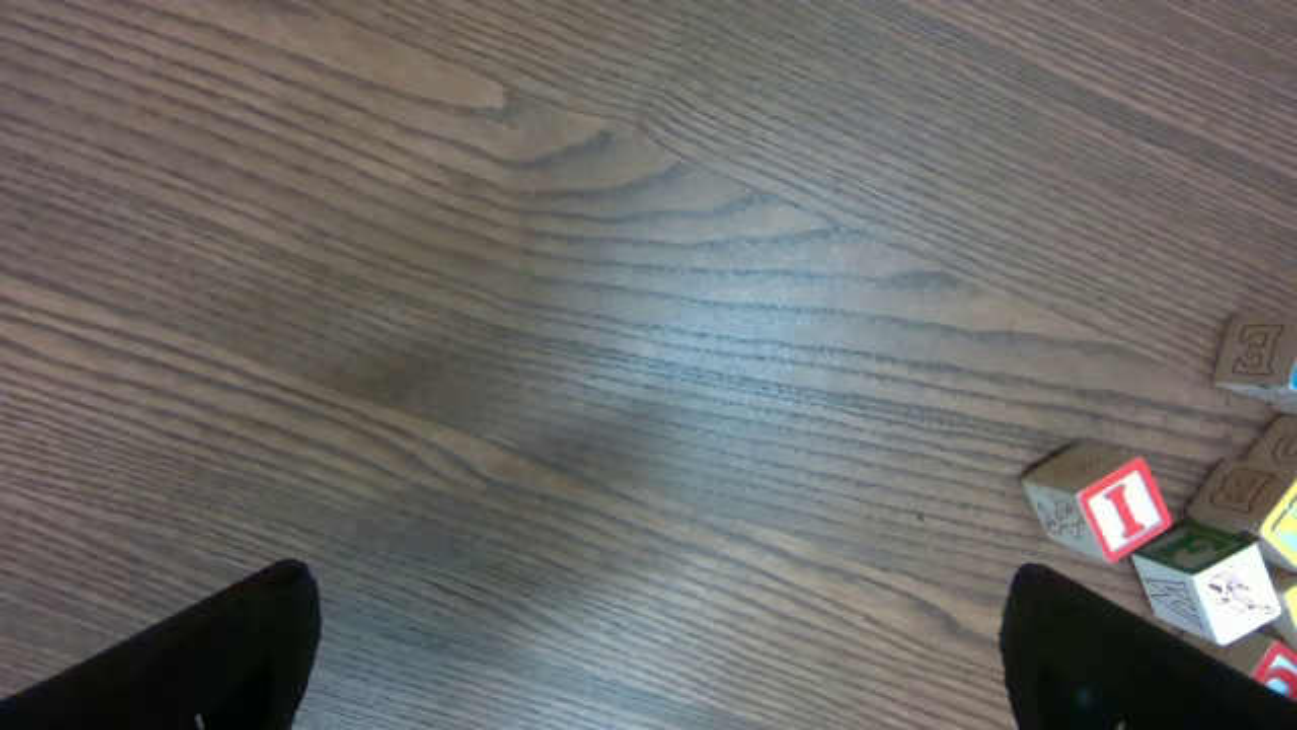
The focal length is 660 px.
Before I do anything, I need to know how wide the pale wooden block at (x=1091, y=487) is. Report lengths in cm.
4.3
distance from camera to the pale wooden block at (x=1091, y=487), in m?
0.235
